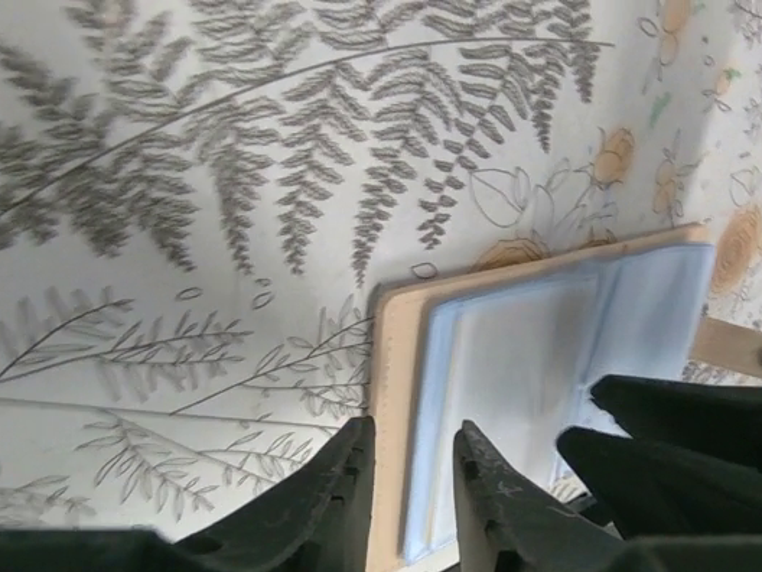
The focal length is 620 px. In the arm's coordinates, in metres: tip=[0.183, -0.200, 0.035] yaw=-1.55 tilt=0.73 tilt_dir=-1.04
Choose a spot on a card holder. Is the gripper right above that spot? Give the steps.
Card holder: at (530, 338)
Going straight down, the gripper lands at: (351, 383)
Offset right in the picture ≈ 0.063 m
Offset up in the picture ≈ -0.005 m, ignoring height (the point only appears above the landing spot because of the viewpoint)
Picture right, in the arm's axes = (cos(yaw), sin(yaw)) = (cos(-1.55), sin(-1.55)) = (0.021, -1.000)
Picture up, in the arm's axes = (-sin(yaw), cos(yaw)) = (1.000, 0.021)
Move = offset right × picture right + offset up × picture up = 0.063 × (0.021, -1.000) + (-0.005) × (1.000, 0.021) = (-0.004, -0.063) m
Goal = tip + move = (0.183, -0.200) + (-0.004, -0.063) = (0.179, -0.263) m
Length of the move = √((-0.004)² + (-0.063)²) = 0.063 m
Lined up (within 0.02 m)? 0.063 ≥ 0.02, so no
